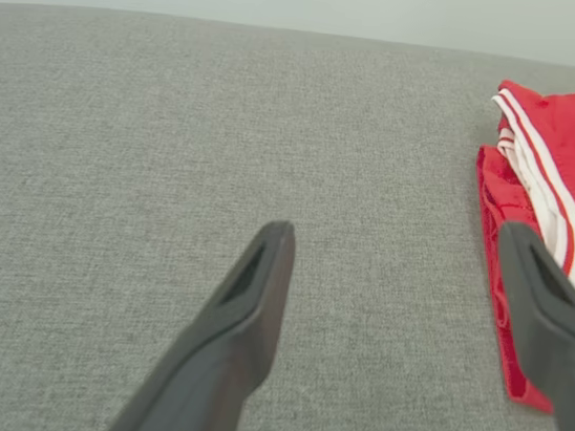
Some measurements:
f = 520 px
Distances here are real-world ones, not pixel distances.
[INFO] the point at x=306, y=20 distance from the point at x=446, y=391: 45.6 cm
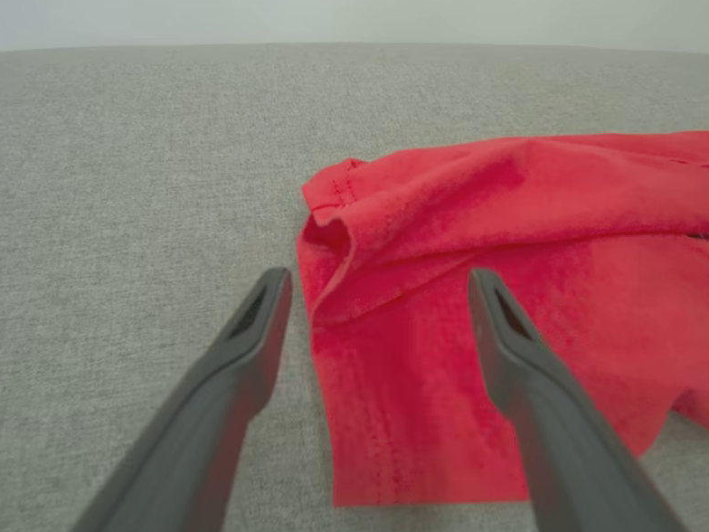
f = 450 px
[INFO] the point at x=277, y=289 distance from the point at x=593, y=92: 28.3 cm
